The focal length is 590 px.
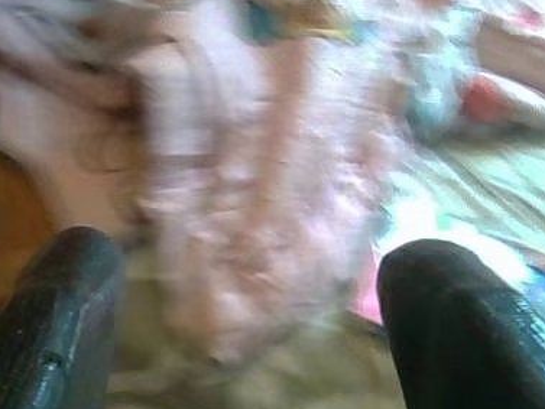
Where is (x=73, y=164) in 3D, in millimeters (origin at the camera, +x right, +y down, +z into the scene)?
(-138, -28, 392)

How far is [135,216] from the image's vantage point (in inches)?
15.37

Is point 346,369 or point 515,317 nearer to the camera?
point 515,317

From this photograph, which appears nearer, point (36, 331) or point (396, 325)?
point (36, 331)

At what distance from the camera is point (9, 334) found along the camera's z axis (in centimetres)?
6.4

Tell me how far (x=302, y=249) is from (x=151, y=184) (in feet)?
0.385

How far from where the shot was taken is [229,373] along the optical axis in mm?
389

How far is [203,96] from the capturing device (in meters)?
0.403

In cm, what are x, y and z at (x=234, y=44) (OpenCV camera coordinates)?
(-3.2, -13.1, 48.3)

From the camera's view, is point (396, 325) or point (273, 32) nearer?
point (396, 325)

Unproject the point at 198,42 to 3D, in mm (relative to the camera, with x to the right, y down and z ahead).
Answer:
(-54, -116, 419)

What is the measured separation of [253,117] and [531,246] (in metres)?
0.278

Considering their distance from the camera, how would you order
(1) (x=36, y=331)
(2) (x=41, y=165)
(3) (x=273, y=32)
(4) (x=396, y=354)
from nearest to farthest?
(1) (x=36, y=331), (4) (x=396, y=354), (2) (x=41, y=165), (3) (x=273, y=32)

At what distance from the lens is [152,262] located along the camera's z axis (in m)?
0.400

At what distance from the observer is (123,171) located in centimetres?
40.0

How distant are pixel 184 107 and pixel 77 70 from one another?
0.116 m

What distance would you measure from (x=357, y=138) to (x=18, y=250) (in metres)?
0.298

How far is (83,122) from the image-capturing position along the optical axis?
422mm

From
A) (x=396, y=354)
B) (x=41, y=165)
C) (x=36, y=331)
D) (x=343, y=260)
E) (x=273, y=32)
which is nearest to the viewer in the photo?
(x=36, y=331)

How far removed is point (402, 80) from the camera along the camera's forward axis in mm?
555

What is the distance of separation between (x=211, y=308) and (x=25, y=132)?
0.175 m

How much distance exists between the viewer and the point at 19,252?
14.14 inches

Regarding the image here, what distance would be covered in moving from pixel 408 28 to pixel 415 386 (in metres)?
0.586
